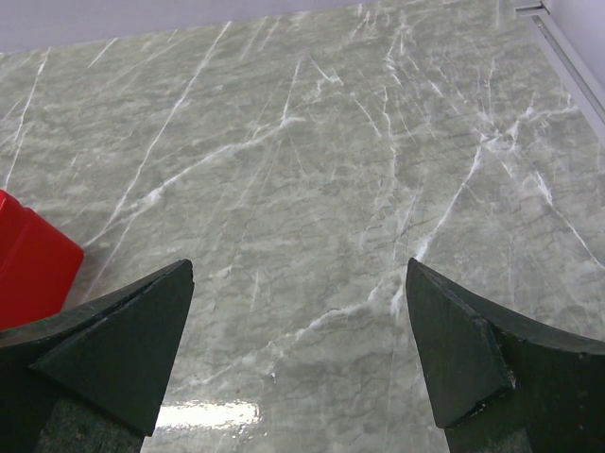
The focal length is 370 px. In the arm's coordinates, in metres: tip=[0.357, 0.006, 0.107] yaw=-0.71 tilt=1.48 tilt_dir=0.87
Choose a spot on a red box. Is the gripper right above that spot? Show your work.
Red box: at (29, 256)
Where the gripper would land: (323, 343)
Offset right in the image ≈ -0.188 m
Offset up in the image ≈ 0.050 m
Image right, in the arm's axes = (cos(yaw), sin(yaw)) = (cos(-0.71), sin(-0.71)) = (0.758, -0.652)
Image up, in the arm's axes = (-sin(yaw), cos(yaw)) = (0.652, 0.758)
Move = offset right * image right + offset up * image up = -0.188 * (0.758, -0.652) + 0.050 * (0.652, 0.758) = (-0.110, 0.160) m
New position = tip + move = (0.357, 0.006) + (-0.110, 0.160) = (0.247, 0.166) m
Length of the move = sqrt((-0.110)^2 + 0.160^2) = 0.194 m
Lined up (within 0.02 m)? 0.194 >= 0.02, so no
